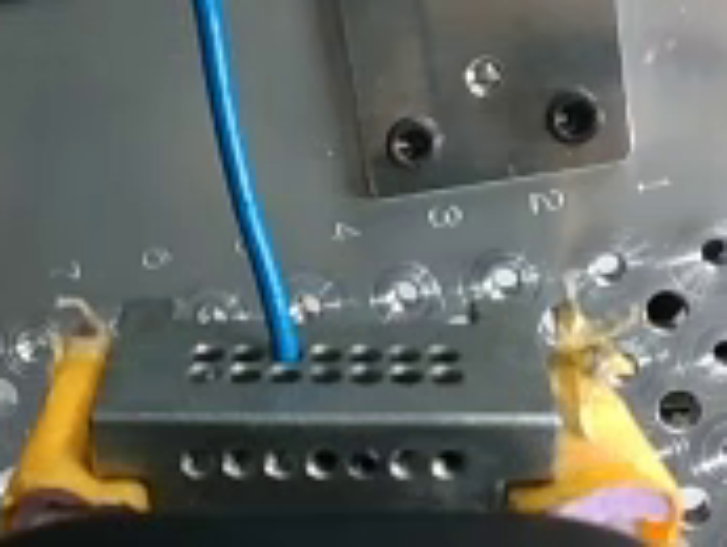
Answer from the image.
For this photo, is the grey connector at (325, 401) or pixel (2, 170) closer to the camera?

grey connector at (325, 401)

From this vantage point, how far off is pixel (649, 166)? Measure in centimeters. Round it. Digits only.

24

what is distance of pixel (212, 145) to the camera
Measure in centimeters. Round it. Digits only.

25

Based on this photo, what's the distance between the grey connector at (325, 401) and pixel (346, 52)? Measure in centimeters. Round it. Digits only.

14

What's the depth to pixel (645, 241)? Measure in centimeters. Round it. Digits only.

25

Distance of pixel (98, 317) from the lens? Measure in centimeters. Round it. Digits only.

26

